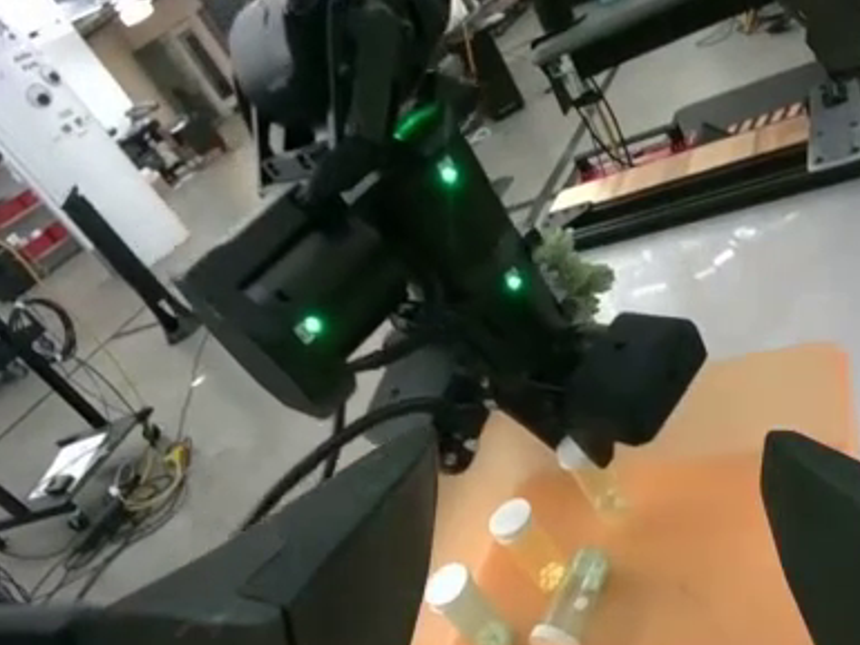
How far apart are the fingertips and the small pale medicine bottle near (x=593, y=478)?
12.4 inches
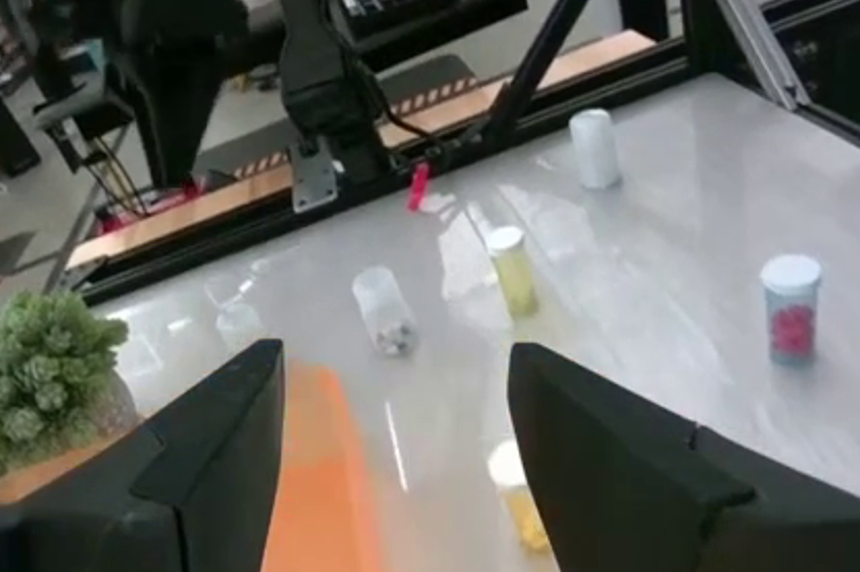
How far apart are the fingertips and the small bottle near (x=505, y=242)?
13.9 inches
